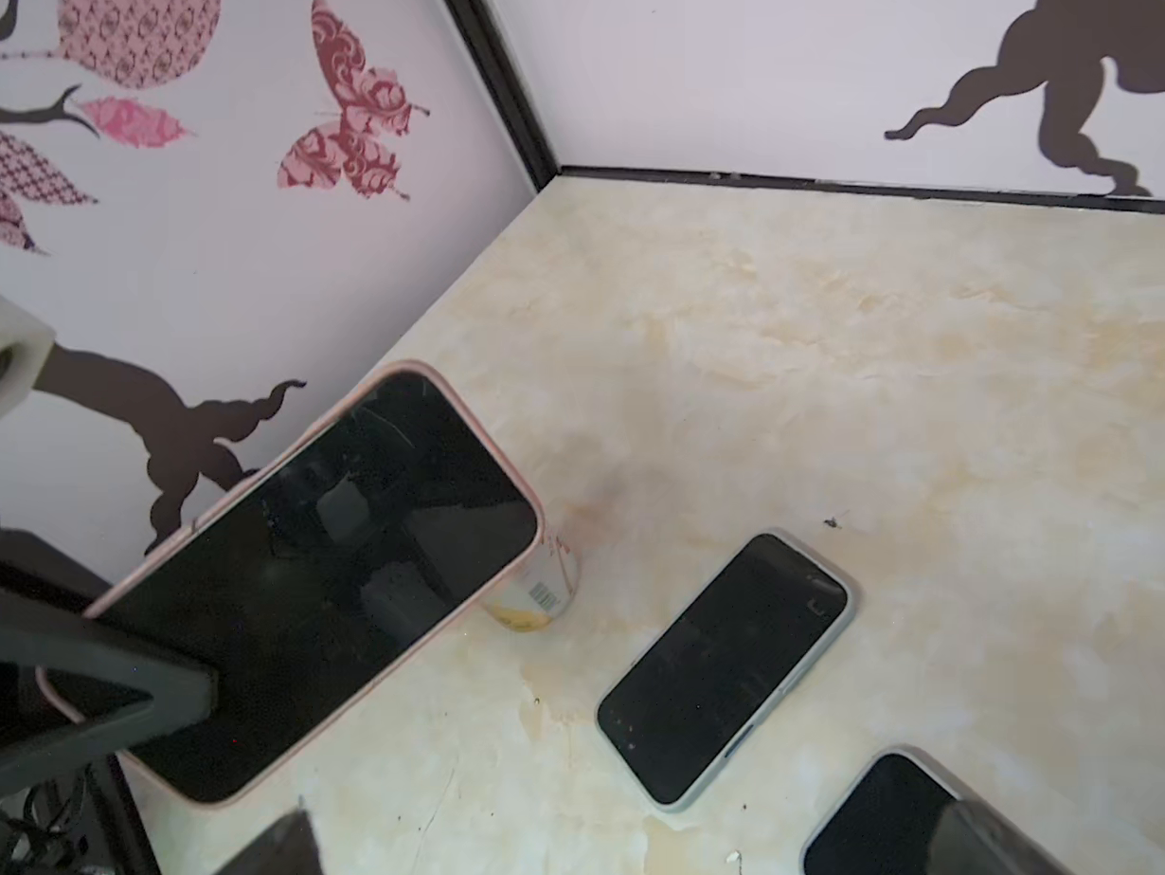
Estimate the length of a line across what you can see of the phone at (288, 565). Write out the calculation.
Actual size ~ 7.1 cm
Edges: (230, 494), (379, 676)
Size in the image = sqrt((379 - 230)**2 + (676 - 494)**2) = 235 px
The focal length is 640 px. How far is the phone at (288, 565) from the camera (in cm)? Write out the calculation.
Depth = focal length * actual size / size in the image = 640 * 7.1 / 235 = 19.3 cm
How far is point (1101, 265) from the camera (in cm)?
41.9
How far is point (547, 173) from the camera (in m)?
0.848
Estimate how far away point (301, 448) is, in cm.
19.2
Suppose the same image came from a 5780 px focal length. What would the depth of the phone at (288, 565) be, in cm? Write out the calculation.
Depth = focal length * actual size / size in the image = 5780 * 7.1 / 235 = 174.6 cm
